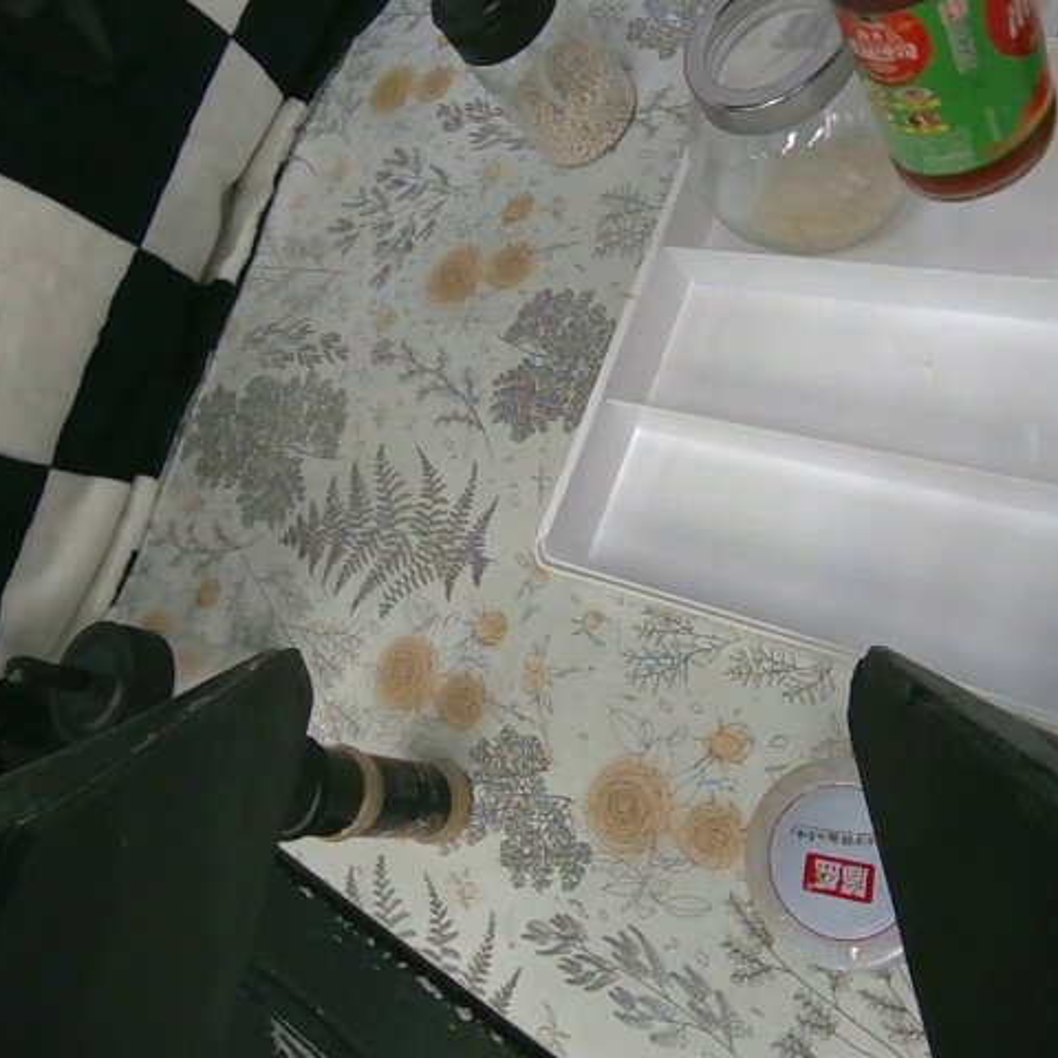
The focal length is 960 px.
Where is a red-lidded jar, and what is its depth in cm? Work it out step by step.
Pixel: (951, 54)
Edges: (873, 105), (1048, 70)
Apparent span = √((1048 - 873)² + (105 - 70)²) = 178 px
Actual span ≈ 5.3 cm
Depth = focal length · actual span / apparent span = 960 · 5.3 / 178 = 28.6 cm
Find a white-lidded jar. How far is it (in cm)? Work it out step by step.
Pixel: (814, 858)
Edges: (789, 775), (841, 971)
Apparent span = √((841 - 789)² + (971 - 775)²) = 203 px
Actual span ≈ 5.7 cm
Depth = focal length · actual span / apparent span = 960 · 5.7 / 203 = 27.0 cm
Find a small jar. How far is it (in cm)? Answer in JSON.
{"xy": [787, 153], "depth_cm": 38.1}
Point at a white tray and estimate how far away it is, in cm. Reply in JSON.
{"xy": [937, 446], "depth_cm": 39.8}
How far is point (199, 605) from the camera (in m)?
0.599
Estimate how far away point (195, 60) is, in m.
0.595
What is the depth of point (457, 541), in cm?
51.2
